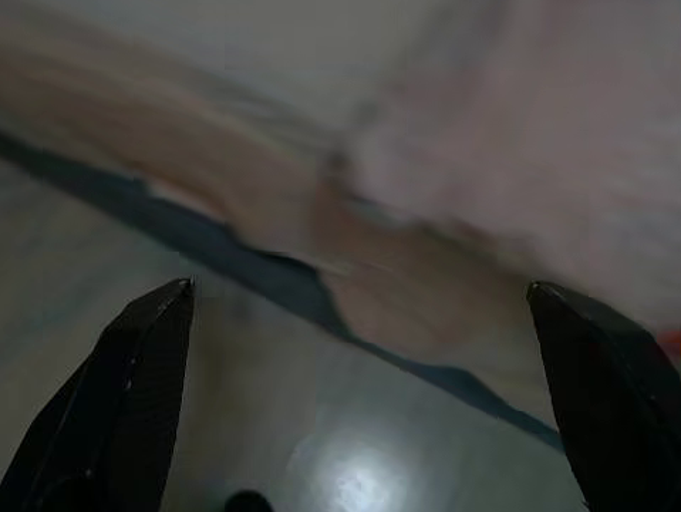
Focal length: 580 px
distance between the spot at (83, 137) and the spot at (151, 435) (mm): 365
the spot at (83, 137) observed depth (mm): 396
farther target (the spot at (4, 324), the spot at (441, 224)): spot at (4, 324)
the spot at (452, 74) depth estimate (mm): 227
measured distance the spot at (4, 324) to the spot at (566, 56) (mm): 824
